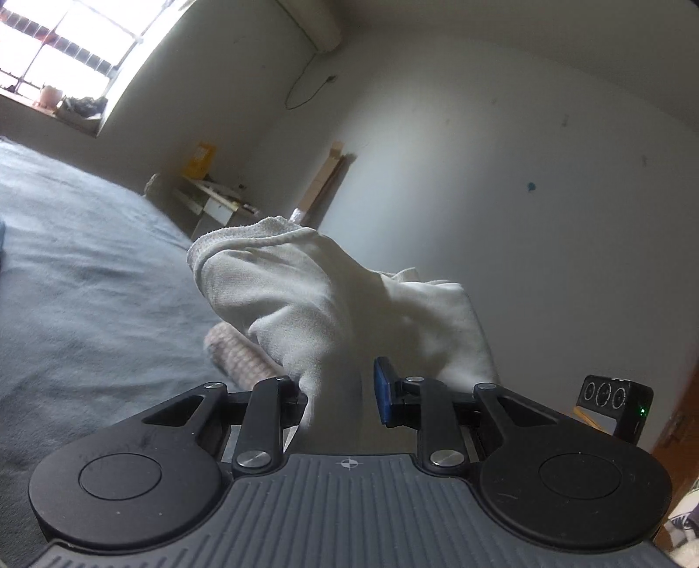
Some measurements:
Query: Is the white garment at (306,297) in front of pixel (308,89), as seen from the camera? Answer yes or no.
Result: yes
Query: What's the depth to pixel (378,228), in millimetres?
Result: about 1830 millimetres
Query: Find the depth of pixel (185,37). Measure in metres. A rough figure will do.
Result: about 1.48 metres
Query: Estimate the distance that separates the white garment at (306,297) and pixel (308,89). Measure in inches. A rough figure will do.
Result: about 106 inches
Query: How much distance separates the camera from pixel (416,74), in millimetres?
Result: about 1907 millimetres
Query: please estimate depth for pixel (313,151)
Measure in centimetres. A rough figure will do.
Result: about 213 centimetres
